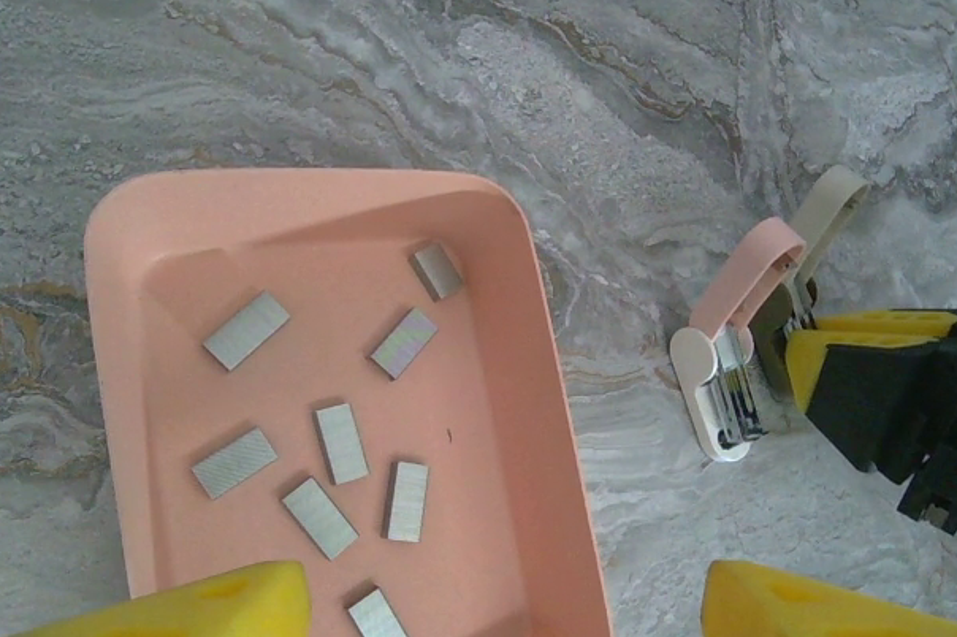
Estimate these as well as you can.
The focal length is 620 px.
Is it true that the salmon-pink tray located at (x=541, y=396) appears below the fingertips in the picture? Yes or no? No
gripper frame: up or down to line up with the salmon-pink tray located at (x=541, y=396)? Down
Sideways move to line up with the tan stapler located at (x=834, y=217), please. Right: 14.1cm
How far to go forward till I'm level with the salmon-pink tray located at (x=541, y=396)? ~12.1cm
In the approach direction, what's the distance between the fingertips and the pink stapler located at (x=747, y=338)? ~18.9cm
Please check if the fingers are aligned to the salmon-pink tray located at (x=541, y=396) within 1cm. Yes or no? No
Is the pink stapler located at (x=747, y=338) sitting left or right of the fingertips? Right
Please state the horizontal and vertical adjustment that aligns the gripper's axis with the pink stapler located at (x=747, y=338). Right: 10.9cm, down: 3.9cm
